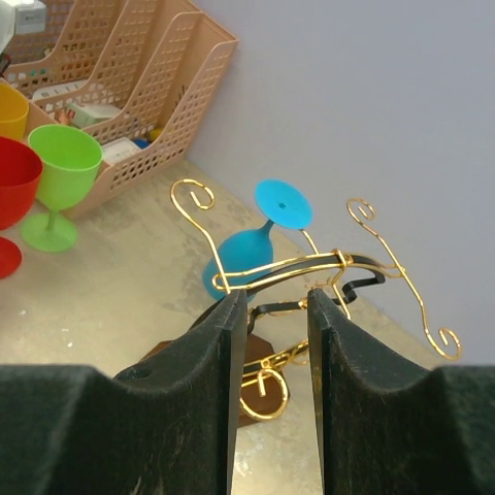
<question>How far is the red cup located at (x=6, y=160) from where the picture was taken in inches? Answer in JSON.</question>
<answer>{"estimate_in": 17.8}</answer>
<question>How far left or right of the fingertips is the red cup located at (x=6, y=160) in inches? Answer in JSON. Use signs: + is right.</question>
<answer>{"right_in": -12.1}</answer>
